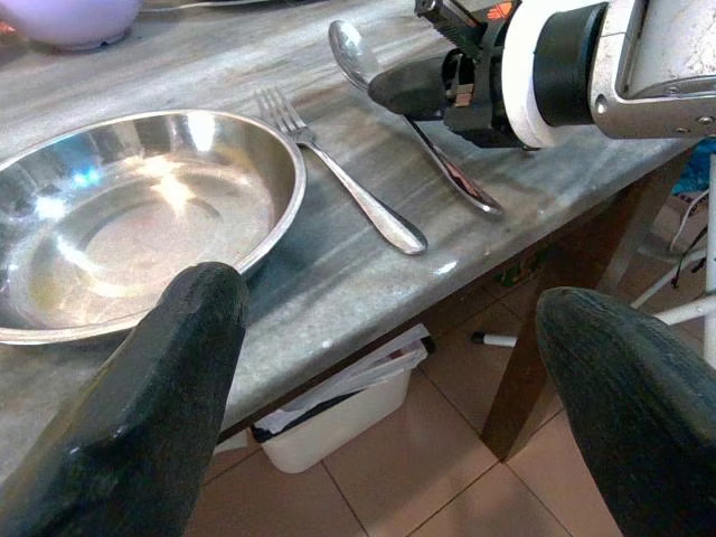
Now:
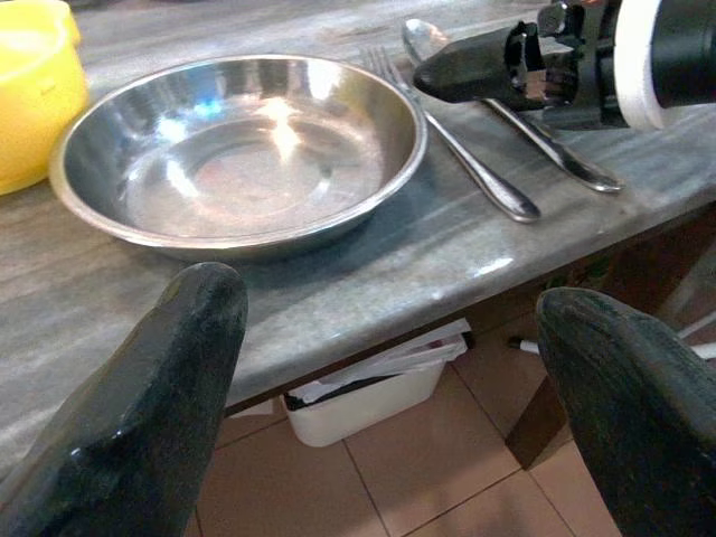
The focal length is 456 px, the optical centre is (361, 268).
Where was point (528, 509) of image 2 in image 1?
[511, 500]
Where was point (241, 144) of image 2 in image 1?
[132, 208]
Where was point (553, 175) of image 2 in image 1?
[444, 199]
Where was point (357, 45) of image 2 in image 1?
[258, 83]
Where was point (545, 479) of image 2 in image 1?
[522, 469]
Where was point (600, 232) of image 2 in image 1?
[486, 253]
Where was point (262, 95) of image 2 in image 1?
[145, 154]
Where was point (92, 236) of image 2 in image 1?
out of view
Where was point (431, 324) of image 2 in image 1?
[329, 371]
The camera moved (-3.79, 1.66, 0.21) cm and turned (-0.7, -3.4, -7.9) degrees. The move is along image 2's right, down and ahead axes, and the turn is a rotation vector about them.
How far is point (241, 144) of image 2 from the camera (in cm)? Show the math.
Match in image 1: (132, 208)
Lens distortion: small
With the camera's turn undone = (132, 208) rotated by (0.7, 3.4, 7.9) degrees = (175, 176)
Shift in x = 175 - 241 = -66 px
Pixels from centre = 175 - 361 = -186 px
Depth = (focal length * move right - pixels from centre * move ahead) / shift = (456 * (-3.79) - (-186) * 0.21) / (-66) = (-1728.24 - (-39.06)) / (-66) = -1689.18 / (-66) = 25.6 cm
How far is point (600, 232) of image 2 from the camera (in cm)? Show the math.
Match in image 1: (486, 253)
Lens distortion: small
With the camera's turn undone = (486, 253) rotated by (0.7, 3.4, 7.9) degrees = (517, 267)
Shift in x = 517 - 600 = -83 px
Pixels from centre = 517 - 361 = 156 px
Depth = (focal length * move right - pixels from centre * move ahead) / shift = (456 * (-3.79) - 156 * 0.21) / (-83) = (-1728.24 - 32.76) / (-83) = -1761 / (-83) = 21.2 cm
